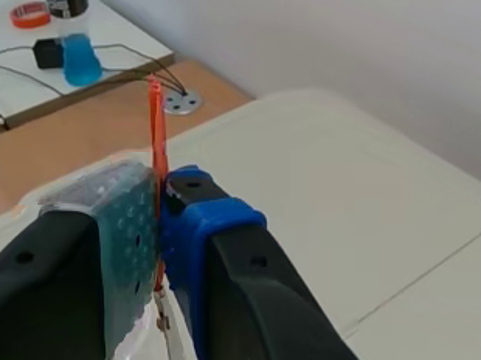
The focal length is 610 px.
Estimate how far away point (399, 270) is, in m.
0.482
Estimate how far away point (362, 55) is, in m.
0.809
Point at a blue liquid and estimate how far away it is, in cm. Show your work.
Position in the image: (83, 70)
Endpoints: (73, 36), (86, 85)
Size in pixels = √((86 - 73)² + (85 - 36)²) = 51 px
True size ≈ 8.9 cm
Distance = focal length · true size / size in pixels = 610 · 8.9 / 51 = 106.5 cm
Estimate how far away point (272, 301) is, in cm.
8.1
